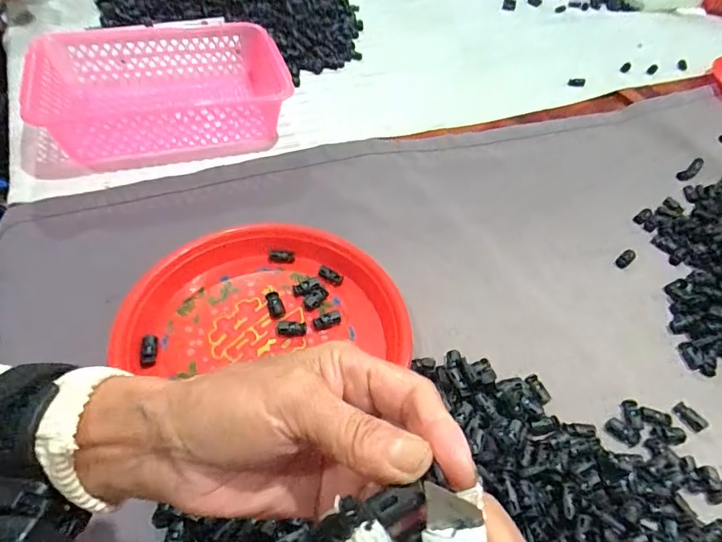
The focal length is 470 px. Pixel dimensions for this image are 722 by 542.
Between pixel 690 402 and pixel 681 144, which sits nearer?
pixel 690 402

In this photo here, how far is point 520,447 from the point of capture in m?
0.392

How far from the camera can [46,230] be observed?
1.685 feet

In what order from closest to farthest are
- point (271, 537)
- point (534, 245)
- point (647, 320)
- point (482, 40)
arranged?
point (271, 537) → point (647, 320) → point (534, 245) → point (482, 40)

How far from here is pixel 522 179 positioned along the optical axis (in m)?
0.636

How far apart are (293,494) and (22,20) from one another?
99.3 cm

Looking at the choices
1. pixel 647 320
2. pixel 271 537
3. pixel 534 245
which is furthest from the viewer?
pixel 534 245

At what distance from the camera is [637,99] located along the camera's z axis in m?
0.801

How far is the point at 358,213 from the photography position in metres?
0.568

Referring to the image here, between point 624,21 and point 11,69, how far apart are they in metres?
1.166

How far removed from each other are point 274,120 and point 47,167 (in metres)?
0.282

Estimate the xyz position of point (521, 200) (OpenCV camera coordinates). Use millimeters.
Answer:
(206, -90, 604)

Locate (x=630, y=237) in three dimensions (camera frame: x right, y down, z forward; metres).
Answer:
(0.335, -0.041, 0.586)

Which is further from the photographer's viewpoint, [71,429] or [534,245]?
[534,245]

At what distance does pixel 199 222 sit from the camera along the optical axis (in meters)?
0.535

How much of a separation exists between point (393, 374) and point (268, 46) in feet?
2.167

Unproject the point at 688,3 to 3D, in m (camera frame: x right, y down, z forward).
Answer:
(0.731, -0.595, 1.051)

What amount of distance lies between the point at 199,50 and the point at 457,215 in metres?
0.459

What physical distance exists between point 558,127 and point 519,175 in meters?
0.156

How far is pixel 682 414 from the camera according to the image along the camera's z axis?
0.435 meters

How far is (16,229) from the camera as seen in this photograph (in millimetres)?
501

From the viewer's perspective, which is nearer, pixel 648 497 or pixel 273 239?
pixel 648 497

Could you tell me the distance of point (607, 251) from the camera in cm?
57.2
